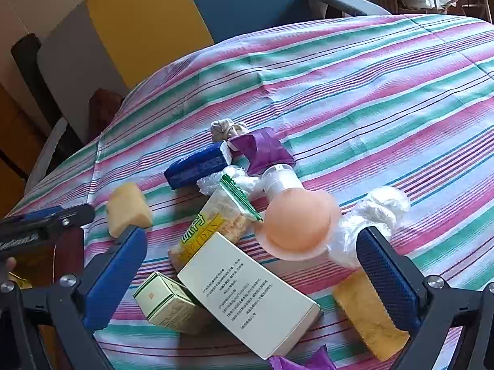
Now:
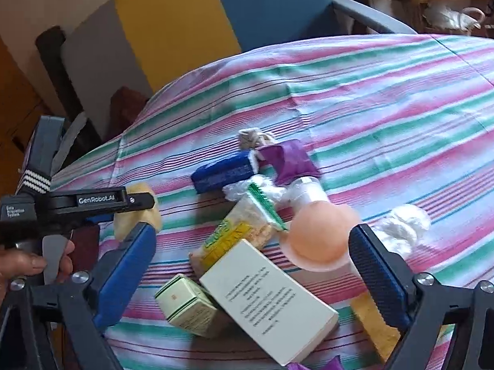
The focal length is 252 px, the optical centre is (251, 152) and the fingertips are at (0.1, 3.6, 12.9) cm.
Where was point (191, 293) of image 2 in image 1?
[168, 290]
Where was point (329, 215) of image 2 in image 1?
[304, 202]
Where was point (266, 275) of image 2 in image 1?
[241, 267]
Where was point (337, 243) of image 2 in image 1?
[312, 230]
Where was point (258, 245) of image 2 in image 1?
[233, 237]
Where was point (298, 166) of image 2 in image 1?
[270, 154]
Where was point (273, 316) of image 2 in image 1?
[251, 309]
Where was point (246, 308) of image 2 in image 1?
[223, 302]
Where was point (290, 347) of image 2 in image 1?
[271, 341]
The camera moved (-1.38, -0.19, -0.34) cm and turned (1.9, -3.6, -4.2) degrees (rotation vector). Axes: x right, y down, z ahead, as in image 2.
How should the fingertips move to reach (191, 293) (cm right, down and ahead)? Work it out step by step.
In image 1: (168, 290)
Lens distortion: too large to triangulate
Estimated depth ≈ 14.9 cm
Right of the camera ≈ -4.1 cm
Down from the camera ≈ 9.6 cm
From the fingertips = (right, down, depth) - fingertips = (-4.1, 9.6, 14.9) - (0.1, 3.6, 12.9) = (-4.2, 6.0, 2.0) cm
Between the fingers? no
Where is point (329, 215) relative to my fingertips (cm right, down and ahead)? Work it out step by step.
In image 1: (304, 202)
Lens distortion: too large to triangulate
Estimated depth ≈ 20.0 cm
Right of the camera ≈ 6.5 cm
Down from the camera ≈ 5.3 cm
From the fingertips = (right, down, depth) - fingertips = (6.5, 5.3, 20.0) - (0.1, 3.6, 12.9) = (6.4, 1.7, 7.1) cm
Between the fingers? no
